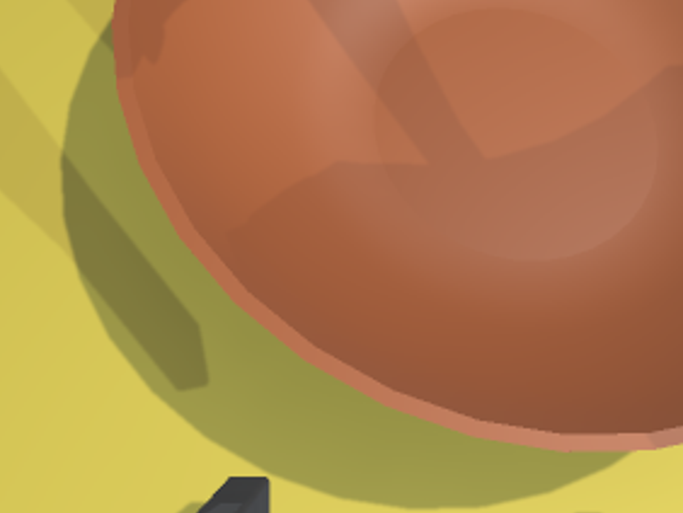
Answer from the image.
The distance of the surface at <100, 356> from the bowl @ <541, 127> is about 12.5 centimetres.
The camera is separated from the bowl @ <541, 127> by 17.6 centimetres.
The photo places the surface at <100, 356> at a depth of 15.8 centimetres.
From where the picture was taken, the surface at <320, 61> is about 18.0 centimetres away.
